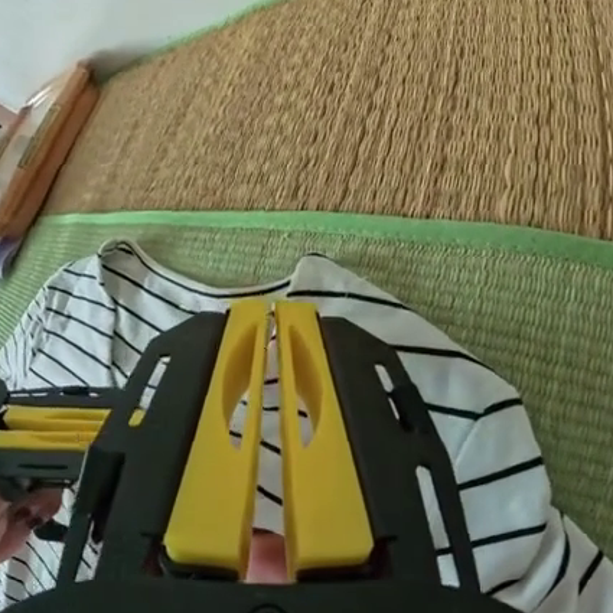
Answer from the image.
### From the camera, how far is the spot at (261, 9)? Use inches. Roughly is fine. Answer in a sentence.
I'd say 19 in.

### what depth is the spot at (524, 390) at
Use inches. Roughly is fine. Tell me briefly.
Roughly 8 in from the viewpoint.

### Can you tell me whether the spot at (587, 235) or the spot at (227, 25) is closer to the camera? Answer in a sentence.
I'd say the spot at (587, 235).

### Which is closer: the spot at (473, 505), the spot at (240, 241)? Answer in a sentence.
The spot at (473, 505) is closer to the camera.

### Please determine how far apart the spot at (10, 10) and the spot at (524, 390) are. Use inches. Roughly is fine. Tell me briefly.
Approximately 42 in.

### Quick check: how far is the spot at (587, 235) from the spot at (473, 505)? Use inches. Roughly is fine. Tell me briefly.
~7 in

### Along the viewing direction, how far away is the spot at (10, 10)? Use inches. Roughly is fine. Answer in a sentence.
It's 23 in away.

